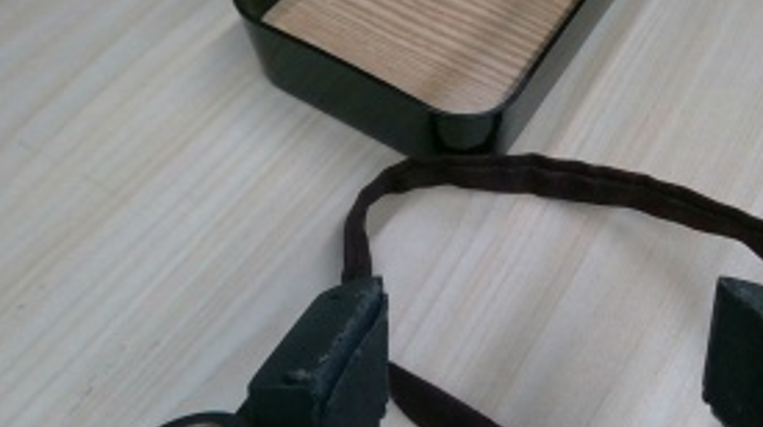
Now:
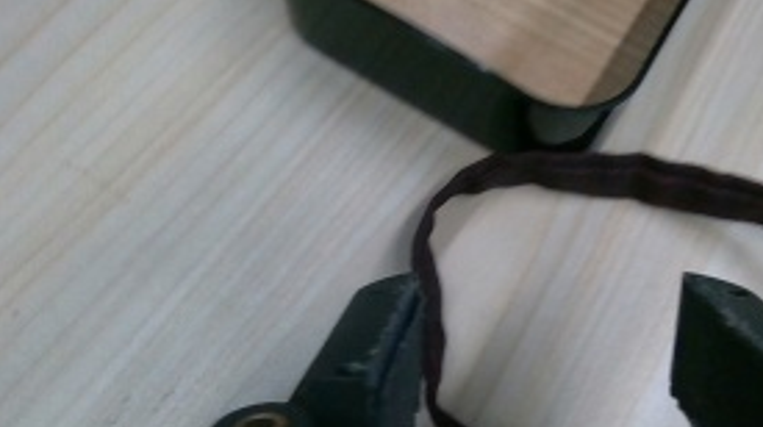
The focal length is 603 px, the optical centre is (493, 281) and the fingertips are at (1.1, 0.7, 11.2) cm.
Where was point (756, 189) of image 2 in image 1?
[623, 177]
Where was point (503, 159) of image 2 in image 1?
[418, 161]
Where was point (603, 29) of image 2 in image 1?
[506, 63]
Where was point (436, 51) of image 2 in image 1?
[369, 84]
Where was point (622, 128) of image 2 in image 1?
[525, 139]
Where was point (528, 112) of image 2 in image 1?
[437, 124]
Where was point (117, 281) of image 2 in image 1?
[120, 261]
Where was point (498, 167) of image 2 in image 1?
[414, 168]
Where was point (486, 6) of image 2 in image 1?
[413, 50]
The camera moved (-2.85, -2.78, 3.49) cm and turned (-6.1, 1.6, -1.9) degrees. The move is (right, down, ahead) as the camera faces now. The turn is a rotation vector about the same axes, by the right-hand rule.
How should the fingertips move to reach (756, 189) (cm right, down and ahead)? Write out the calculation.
Match in image 1: (623, 177)
Lens distortion: small
Corrected for the turn = (623, 177) rotated by (6.1, -1.6, 1.9) degrees = (613, 114)
Disparity in x = 613 - 756 = -143 px
Pixels from centre = 613 - 493 = 120 px
Depth = (focal length · move right - pixels from centre · move ahead) / disparity = (603 · (-2.85) - 120 · 3.49) / (-143) = (-1718.55 - 418.8) / (-143) = -2137.35 / (-143) = 14.9 cm
Right of the camera = (x - centre x) · depth / focal length = (756 - 493) · 14.9 / 603 = 6.5 cm
Down from the camera = (y - centre y) · depth / focal length = (189 - 281) · 14.9 / 603 = -2.3 cm
From the fingertips = (right, down, depth) - fingertips = (6.5, -2.3, 14.9) - (1.1, 0.7, 11.2) = (5.4, -3.0, 3.7) cm
Would the fingertips close on that exact spot? no
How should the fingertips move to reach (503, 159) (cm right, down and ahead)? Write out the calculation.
Match in image 1: (418, 161)
Lens distortion: small
Corrected for the turn = (418, 161) rotated by (6.1, -1.6, 1.9) degrees = (404, 89)
Disparity in x = 404 - 503 = -99 px
Pixels from centre = 404 - 493 = -89 px
Depth = (focal length · move right - pixels from centre · move ahead) / disparity = (603 · (-2.85) - (-89) · 3.49) / (-99) = (-1718.55 - (-310.61)) / (-99) = -1407.94 / (-99) = 14.2 cm
Right of the camera = (x - centre x) · depth / focal length = (503 - 493) · 14.2 / 603 = 0.2 cm
Down from the camera = (y - centre y) · depth / focal length = (159 - 281) · 14.2 / 603 = -2.9 cm
From the fingertips = (right, down, depth) - fingertips = (0.2, -2.9, 14.2) - (1.1, 0.7, 11.2) = (-0.9, -3.6, 3.0) cm
Would the fingertips close on that exact spot? no
